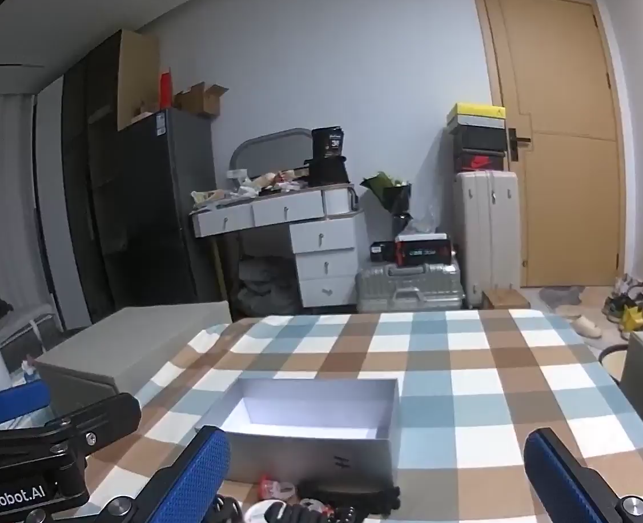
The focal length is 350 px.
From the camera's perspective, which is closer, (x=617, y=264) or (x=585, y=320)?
(x=585, y=320)

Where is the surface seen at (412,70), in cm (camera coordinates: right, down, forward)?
(50.3, -122.5, 192.7)

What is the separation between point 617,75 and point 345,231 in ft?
7.08

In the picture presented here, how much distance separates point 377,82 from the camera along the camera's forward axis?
2.00 m

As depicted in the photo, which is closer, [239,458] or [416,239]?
[239,458]

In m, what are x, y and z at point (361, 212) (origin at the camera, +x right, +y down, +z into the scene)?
(0.225, -0.282, 2.012)

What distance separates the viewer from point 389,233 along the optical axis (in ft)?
6.91

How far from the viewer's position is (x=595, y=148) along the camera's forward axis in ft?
5.52

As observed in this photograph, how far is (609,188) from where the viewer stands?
1.70 metres

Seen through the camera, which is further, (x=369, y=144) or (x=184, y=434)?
(x=369, y=144)

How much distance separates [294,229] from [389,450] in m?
1.65

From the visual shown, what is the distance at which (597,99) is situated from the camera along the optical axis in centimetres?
160.2

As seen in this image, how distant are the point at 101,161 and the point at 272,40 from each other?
4.736ft

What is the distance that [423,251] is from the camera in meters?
1.47

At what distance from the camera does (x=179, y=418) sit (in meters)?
0.41

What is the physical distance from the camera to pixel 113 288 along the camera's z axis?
233.9 centimetres

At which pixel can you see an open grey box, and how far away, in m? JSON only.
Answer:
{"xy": [313, 454], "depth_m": 0.254}

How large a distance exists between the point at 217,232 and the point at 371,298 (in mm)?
985
